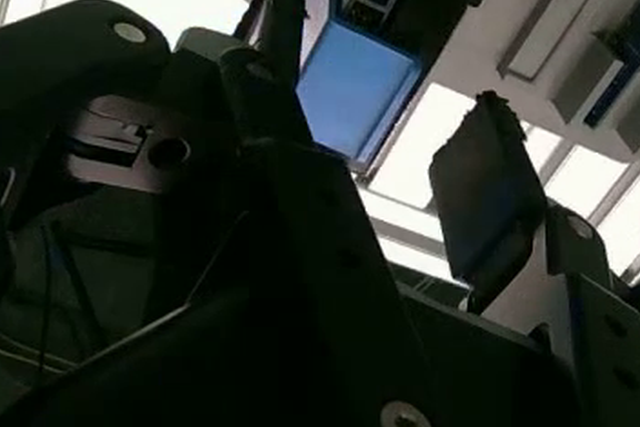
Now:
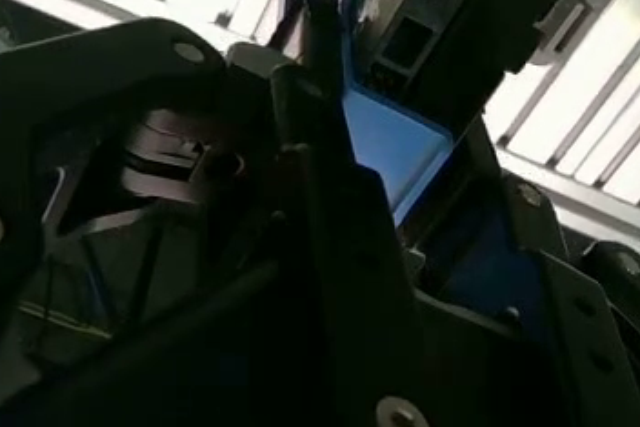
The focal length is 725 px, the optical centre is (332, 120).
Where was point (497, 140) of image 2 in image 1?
hidden
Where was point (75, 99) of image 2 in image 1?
on the gripper
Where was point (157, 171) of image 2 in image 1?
moved
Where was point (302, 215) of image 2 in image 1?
on the gripper
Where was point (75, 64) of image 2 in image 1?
on the gripper
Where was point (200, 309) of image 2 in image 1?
on the gripper
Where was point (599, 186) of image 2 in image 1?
out of view
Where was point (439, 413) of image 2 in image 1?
on the gripper
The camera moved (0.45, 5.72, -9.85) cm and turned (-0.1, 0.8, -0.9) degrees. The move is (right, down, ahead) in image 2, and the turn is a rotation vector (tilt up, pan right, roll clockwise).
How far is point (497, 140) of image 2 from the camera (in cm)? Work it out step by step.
In image 1: hidden, so can't triangulate
Depth by eye: about 48.0 cm
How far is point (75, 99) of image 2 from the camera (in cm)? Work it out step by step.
In image 1: it moves with the camera, so can't triangulate
Depth by eye: about 8.8 cm
